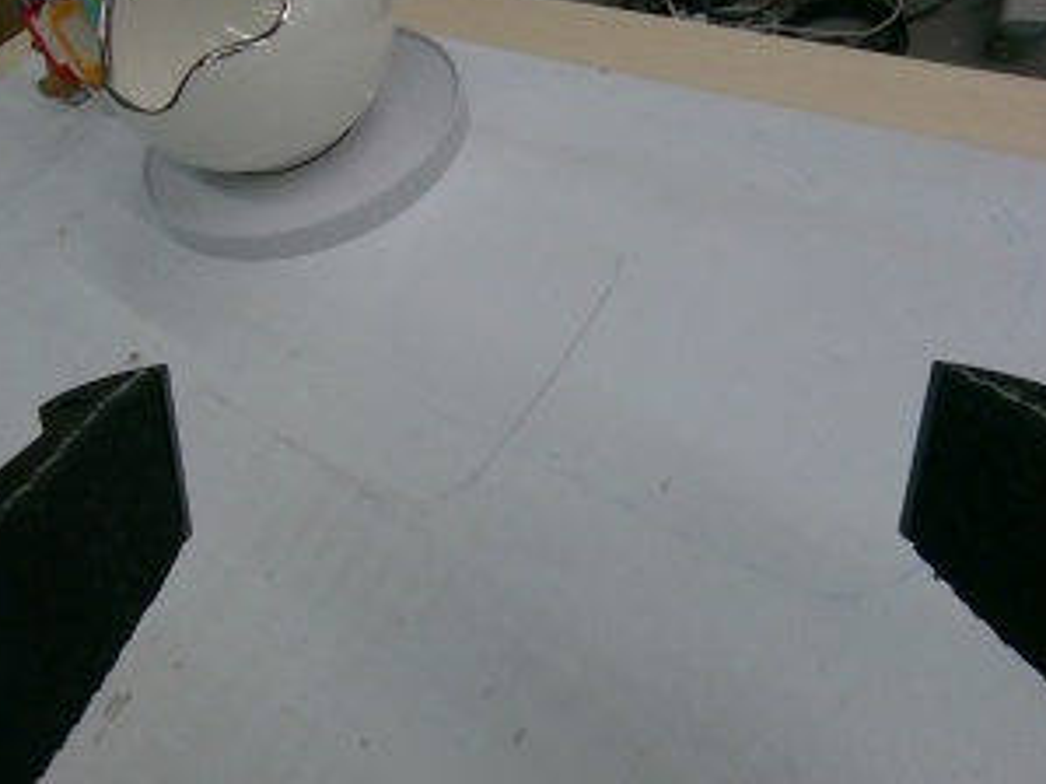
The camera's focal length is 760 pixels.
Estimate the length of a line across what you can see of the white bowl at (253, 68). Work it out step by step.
Real size ≈ 13.1 cm
Opposite edges: (103, 57), (386, 57)
Size in pixels = 386 − 103 = 283 px
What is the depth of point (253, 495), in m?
0.273
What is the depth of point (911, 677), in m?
0.197
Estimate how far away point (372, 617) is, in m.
0.237
